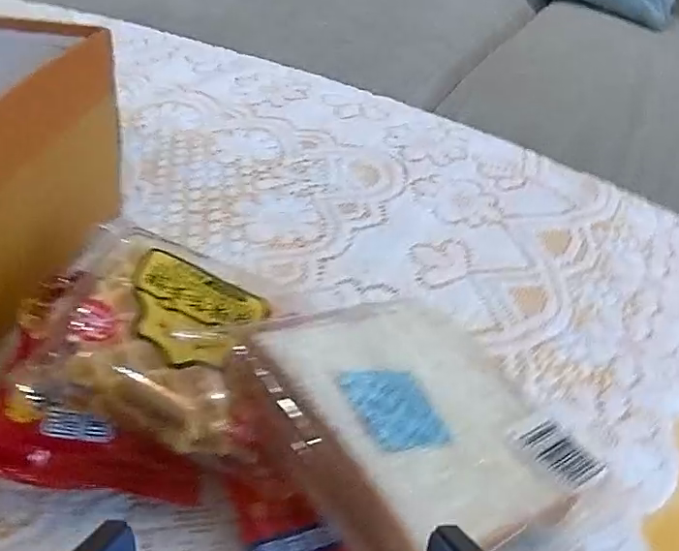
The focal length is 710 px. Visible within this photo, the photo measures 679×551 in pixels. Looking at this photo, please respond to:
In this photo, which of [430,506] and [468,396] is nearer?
[430,506]

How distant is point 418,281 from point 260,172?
0.137 meters

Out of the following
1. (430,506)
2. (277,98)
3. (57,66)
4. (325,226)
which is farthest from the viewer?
(277,98)

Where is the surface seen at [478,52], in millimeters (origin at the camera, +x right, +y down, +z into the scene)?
(147, -234, 730)

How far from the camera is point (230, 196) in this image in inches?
17.47

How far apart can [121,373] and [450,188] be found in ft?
0.944

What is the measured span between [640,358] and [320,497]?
22.0 cm

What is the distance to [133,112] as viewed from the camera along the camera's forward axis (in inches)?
20.61

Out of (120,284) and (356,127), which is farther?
(356,127)

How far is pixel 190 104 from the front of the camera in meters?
0.539

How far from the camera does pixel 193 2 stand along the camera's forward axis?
0.749 meters

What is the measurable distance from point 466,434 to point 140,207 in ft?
0.831

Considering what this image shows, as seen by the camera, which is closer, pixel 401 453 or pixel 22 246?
pixel 401 453

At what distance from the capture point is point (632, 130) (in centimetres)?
60.2

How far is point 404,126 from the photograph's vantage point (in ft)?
1.789

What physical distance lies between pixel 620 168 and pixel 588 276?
0.173 metres

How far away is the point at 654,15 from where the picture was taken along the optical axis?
81.3 cm

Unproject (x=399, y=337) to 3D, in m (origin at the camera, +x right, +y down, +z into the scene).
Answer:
(0.025, 0.025, 0.298)

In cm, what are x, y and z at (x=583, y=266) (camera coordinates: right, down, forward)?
(15.0, -0.8, 43.2)

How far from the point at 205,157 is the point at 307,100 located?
0.119 meters

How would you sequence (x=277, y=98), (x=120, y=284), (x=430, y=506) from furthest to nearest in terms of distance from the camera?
(x=277, y=98) > (x=120, y=284) > (x=430, y=506)

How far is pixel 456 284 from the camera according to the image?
1.318 feet

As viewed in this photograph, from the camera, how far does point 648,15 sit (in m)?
0.813
